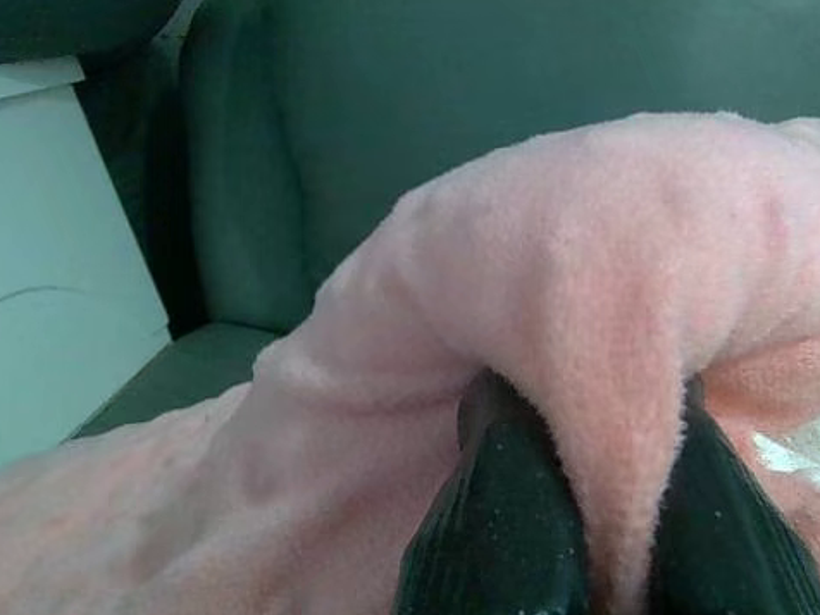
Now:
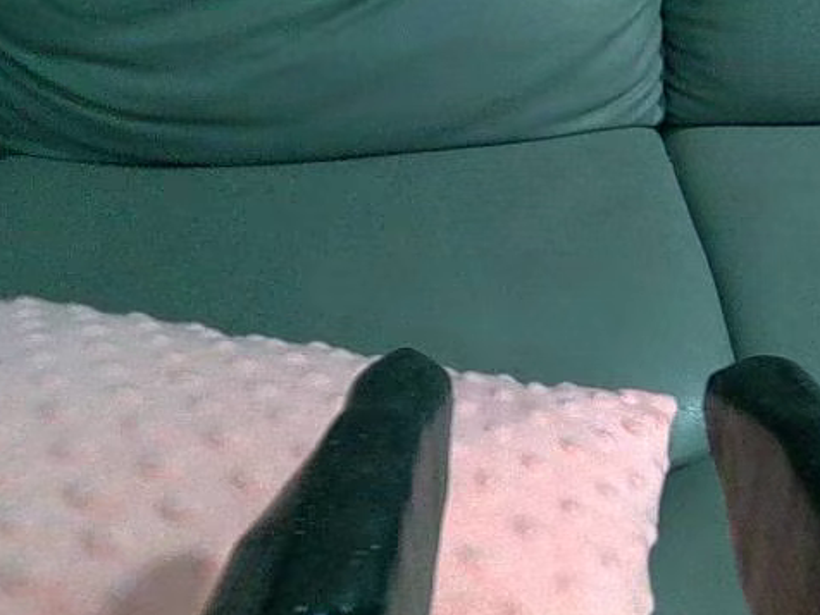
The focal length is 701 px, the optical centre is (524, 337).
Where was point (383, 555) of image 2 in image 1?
on the gripper
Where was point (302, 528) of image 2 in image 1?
on the gripper
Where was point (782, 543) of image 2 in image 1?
on the gripper
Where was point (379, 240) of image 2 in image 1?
out of view
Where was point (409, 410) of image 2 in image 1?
on the gripper
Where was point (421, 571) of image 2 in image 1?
on the gripper
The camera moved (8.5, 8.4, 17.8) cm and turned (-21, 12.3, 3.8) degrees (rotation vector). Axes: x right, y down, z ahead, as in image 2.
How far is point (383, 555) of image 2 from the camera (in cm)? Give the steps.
Same point in image 1: it moves with the camera, so can't triangulate
Estimated depth ≈ 6.0 cm
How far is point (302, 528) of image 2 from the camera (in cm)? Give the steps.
Same point in image 1: it moves with the camera, so can't triangulate
Estimated depth ≈ 6.3 cm
